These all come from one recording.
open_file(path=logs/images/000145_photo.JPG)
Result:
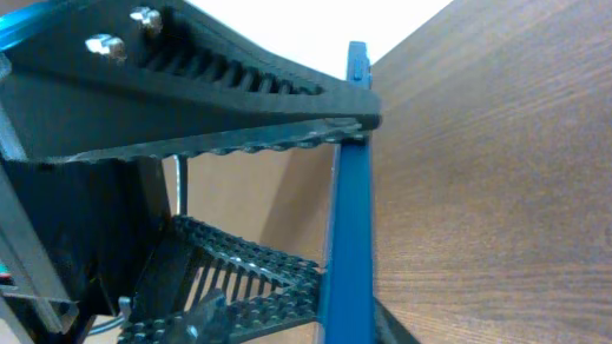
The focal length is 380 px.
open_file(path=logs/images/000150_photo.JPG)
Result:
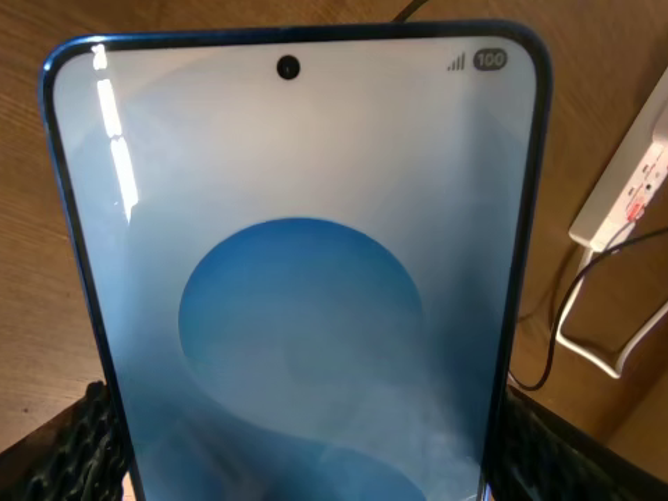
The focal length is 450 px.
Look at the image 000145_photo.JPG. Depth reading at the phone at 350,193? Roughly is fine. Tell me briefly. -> The phone at 350,193 lies at roughly 8cm from the camera.
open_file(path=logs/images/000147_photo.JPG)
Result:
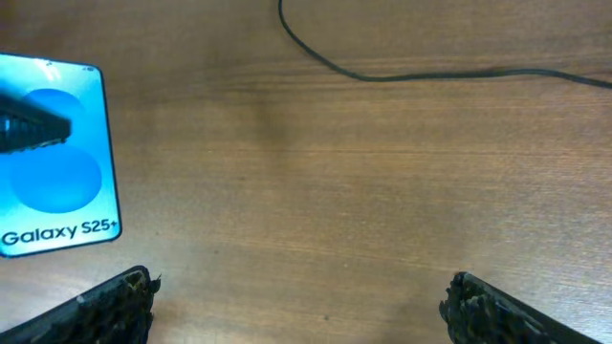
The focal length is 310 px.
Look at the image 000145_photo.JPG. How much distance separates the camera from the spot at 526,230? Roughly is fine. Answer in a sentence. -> Looking through the camera, the spot at 526,230 is about 29cm away.
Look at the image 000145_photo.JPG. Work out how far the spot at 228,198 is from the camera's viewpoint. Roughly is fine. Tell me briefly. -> The camera depth at the spot at 228,198 is 89cm.
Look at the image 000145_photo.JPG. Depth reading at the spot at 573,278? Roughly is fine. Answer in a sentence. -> Along the camera's viewing axis, the spot at 573,278 is 24cm out.
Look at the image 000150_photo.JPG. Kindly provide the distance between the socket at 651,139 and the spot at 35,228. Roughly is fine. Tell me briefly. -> The socket at 651,139 and the spot at 35,228 are 48cm apart.
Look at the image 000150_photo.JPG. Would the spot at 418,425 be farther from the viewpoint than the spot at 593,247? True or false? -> False.
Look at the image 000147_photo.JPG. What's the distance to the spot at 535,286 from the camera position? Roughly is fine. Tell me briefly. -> From the lens, the spot at 535,286 is about 26cm away.
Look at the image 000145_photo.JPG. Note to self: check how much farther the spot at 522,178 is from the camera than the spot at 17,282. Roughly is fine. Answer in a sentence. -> Subtracting the depth of the spot at 17,282 from that of the spot at 522,178 gives 21cm.
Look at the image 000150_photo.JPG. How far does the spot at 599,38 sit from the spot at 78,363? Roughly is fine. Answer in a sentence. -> Measured in 3D, the distance from the spot at 78,363 to the spot at 599,38 is 44cm.
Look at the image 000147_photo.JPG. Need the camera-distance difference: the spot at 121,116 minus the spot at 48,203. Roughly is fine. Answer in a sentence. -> Relative to the camera, the spot at 121,116 is deeper than the spot at 48,203 by 18cm.
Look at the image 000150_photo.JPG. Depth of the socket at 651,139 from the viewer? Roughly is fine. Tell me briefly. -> The depth of the socket at 651,139 is 41cm.
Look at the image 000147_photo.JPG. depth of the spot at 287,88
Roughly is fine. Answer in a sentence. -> The z-distance from the camera to the spot at 287,88 is 36cm.
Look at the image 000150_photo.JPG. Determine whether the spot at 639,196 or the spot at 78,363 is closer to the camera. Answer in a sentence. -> The spot at 639,196 and the spot at 78,363 differ in depth, and the closer of them is the spot at 78,363.
